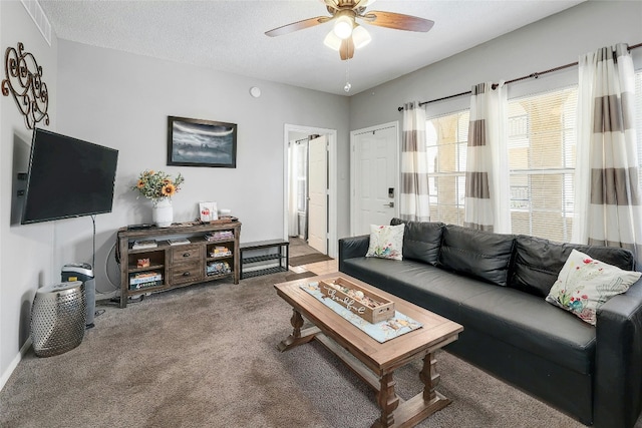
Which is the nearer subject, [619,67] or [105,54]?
[619,67]

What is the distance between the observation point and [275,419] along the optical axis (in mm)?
1537

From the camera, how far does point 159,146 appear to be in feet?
11.4

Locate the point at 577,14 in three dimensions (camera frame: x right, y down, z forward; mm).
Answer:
(2123, -1653, 2422)

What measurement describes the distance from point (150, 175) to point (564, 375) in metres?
3.77

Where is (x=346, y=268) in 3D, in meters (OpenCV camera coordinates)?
(0.28, 0.59, 3.20)

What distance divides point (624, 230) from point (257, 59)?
3.75 meters

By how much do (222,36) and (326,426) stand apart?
332 centimetres

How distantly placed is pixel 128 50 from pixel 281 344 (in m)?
3.47

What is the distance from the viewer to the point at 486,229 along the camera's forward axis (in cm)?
297

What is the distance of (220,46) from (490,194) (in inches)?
126

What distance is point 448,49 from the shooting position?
321 cm

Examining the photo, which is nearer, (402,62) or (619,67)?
(619,67)

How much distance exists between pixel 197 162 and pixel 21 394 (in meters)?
2.60

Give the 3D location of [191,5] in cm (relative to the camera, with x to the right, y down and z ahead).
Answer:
(-106, -171, 239)

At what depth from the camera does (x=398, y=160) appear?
4117mm

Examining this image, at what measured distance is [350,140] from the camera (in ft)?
16.3

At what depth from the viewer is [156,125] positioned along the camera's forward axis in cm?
344

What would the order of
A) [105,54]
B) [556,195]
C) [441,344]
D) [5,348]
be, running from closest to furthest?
1. [441,344]
2. [5,348]
3. [556,195]
4. [105,54]

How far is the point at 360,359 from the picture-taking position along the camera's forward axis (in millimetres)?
1411

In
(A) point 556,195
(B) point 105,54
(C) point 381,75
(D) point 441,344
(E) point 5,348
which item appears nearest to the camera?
(D) point 441,344

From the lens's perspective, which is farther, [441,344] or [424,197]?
[424,197]

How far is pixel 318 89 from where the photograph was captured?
455 cm
